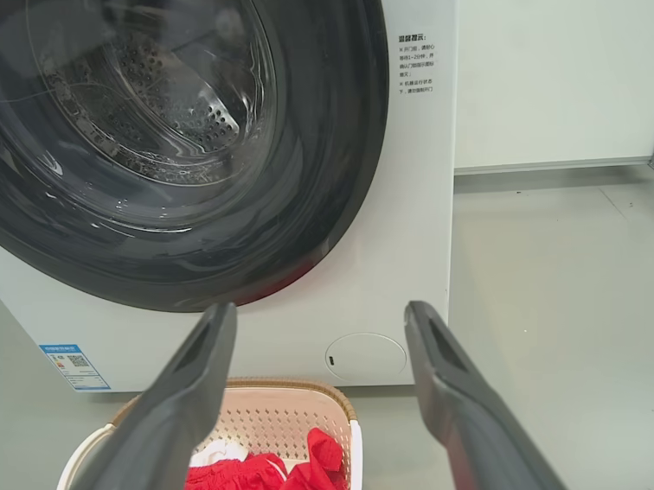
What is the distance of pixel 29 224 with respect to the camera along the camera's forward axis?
19.35 inches

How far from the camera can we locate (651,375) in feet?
1.897

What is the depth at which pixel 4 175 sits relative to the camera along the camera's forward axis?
18.76 inches

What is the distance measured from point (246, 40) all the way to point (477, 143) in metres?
0.745

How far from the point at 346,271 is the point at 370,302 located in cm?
5.5

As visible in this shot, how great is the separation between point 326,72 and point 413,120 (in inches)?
3.68

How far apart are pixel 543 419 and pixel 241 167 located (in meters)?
0.504

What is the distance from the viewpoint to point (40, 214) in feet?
1.615

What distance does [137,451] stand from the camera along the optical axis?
0.067m

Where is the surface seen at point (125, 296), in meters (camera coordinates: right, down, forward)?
(-0.243, 0.062, 0.515)

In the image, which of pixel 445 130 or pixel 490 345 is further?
pixel 490 345

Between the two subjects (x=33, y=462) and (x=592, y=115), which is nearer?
(x=33, y=462)

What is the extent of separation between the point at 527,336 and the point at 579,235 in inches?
13.75

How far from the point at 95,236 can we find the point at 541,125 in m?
0.935

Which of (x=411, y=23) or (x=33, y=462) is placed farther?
(x=33, y=462)

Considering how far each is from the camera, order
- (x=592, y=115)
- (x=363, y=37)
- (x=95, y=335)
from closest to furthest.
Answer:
1. (x=363, y=37)
2. (x=95, y=335)
3. (x=592, y=115)

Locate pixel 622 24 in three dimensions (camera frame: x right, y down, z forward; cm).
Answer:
(59.1, -44.1, 88.7)

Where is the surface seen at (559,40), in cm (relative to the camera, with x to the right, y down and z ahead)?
(47.2, -41.4, 90.7)

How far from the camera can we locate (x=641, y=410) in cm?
53.2

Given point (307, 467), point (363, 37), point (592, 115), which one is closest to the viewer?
point (363, 37)

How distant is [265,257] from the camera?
18.59 inches

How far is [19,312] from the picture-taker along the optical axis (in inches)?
23.46

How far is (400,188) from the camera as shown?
45.4 cm
